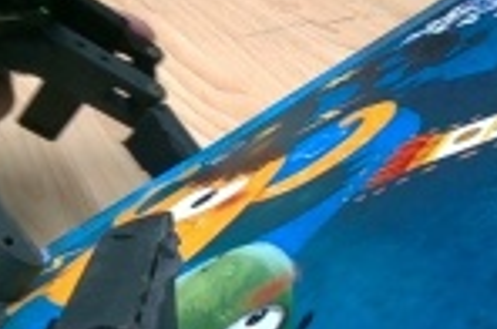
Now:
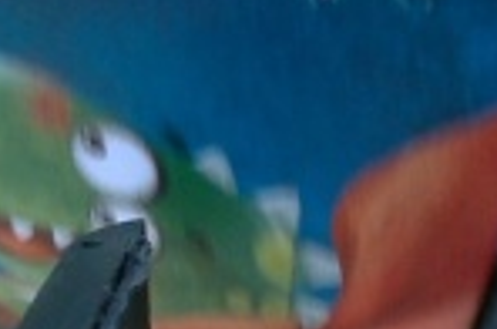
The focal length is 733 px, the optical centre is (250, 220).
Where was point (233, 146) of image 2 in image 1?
moved
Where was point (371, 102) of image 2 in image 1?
moved
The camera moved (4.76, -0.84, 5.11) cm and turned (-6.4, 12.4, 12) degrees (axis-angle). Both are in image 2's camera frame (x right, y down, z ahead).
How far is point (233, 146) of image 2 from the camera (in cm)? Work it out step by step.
Match in image 1: it moved, so can't triangulate
Estimated depth ≈ 8.6 cm
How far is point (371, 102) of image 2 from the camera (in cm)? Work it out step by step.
Match in image 1: it moved, so can't triangulate
Estimated depth ≈ 8.0 cm
